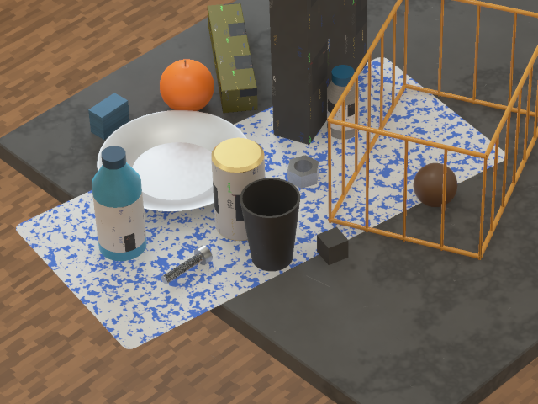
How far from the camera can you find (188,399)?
10.764ft

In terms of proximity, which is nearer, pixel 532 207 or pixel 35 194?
pixel 532 207

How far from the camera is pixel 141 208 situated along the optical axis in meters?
2.447

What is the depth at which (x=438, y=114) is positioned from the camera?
2.680 m

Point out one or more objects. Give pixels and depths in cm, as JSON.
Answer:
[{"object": "plate", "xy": [173, 156], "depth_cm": 262.2}, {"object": "bottle", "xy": [333, 94], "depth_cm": 260.3}]

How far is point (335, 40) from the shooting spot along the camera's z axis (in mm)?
2621

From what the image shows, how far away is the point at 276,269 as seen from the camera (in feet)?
8.054

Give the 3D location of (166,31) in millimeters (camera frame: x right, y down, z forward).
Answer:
(-210, -350, 4051)

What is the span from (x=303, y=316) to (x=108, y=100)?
46.1cm

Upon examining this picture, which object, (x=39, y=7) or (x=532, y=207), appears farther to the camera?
(x=39, y=7)

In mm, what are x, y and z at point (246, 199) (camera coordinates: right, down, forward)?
(-27, -4, 2430)

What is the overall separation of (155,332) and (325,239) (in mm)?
246

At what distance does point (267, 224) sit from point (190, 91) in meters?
0.331

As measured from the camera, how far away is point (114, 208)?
7.935ft

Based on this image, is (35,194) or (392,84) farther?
(35,194)

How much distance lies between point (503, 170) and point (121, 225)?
48.7cm

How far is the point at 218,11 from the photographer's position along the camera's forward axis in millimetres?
2806

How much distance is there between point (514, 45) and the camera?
2.604 meters
